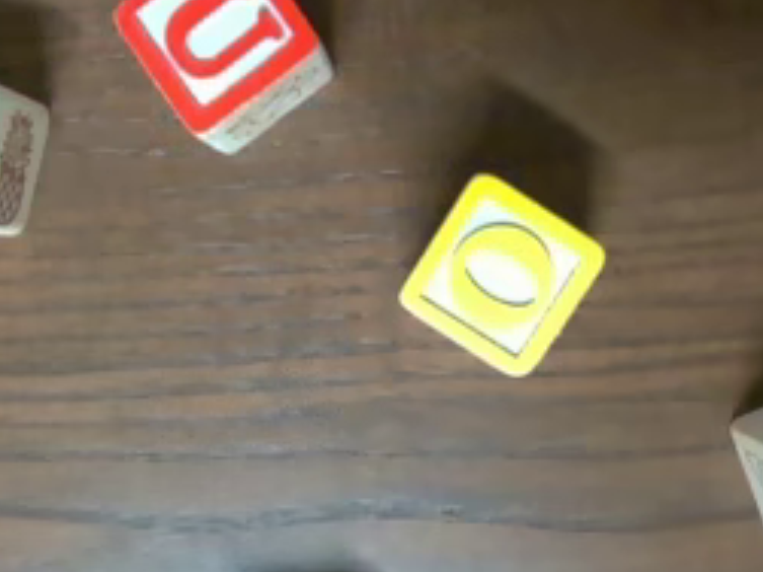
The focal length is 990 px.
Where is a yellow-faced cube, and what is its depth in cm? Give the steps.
Position in the image: (509, 266)
Edges: (459, 344), (545, 212)
Apparent size = sqrt((545 - 459)^2 + (344 - 212)^2) = 158 px
True size: about 3.0 cm
Distance from the camera = focal length * true size / apparent size = 990 * 3.0 / 158 = 18.8 cm
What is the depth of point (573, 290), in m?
0.187
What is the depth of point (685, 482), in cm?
22.0
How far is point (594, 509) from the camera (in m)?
0.223
